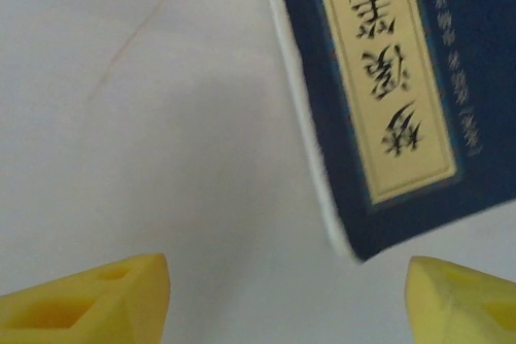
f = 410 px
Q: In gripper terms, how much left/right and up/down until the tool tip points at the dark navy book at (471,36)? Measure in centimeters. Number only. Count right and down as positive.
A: [6.0, -4.1]
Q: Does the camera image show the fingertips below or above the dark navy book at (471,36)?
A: below
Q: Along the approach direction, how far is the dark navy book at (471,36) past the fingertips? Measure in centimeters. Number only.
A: 6.4
